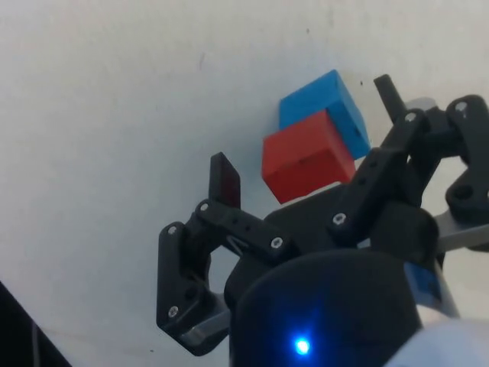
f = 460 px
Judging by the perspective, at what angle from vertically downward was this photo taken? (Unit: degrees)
36°.
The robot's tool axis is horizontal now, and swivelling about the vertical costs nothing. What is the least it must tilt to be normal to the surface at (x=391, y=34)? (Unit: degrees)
90°.
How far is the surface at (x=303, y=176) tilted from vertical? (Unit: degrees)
86°.
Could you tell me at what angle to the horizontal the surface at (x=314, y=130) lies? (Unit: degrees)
89°.
